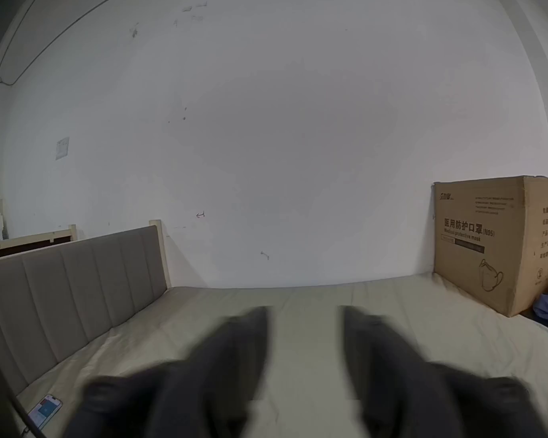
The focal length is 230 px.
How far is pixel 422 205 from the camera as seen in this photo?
1026mm

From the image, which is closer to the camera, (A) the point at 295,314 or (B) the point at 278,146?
(A) the point at 295,314

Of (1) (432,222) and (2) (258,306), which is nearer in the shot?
(2) (258,306)

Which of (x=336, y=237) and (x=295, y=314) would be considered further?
(x=336, y=237)

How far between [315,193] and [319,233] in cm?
20.0

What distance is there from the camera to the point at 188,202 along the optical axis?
3.889 feet

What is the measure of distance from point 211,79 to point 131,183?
77.5 cm

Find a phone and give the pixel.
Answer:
(44,410)

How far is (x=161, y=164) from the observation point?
118.7cm

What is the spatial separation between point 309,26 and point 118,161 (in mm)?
1443

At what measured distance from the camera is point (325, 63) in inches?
40.16

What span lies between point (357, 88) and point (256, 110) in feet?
1.821

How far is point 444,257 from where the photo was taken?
0.919 metres

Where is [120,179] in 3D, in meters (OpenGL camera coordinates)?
(-0.986, 0.235, -1.231)

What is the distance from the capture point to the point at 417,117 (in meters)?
0.979

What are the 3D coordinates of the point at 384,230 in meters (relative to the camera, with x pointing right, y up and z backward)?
(0.564, -0.062, -1.066)

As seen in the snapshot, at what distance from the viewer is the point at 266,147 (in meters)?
1.106

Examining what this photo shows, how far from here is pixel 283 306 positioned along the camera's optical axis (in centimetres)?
90.7
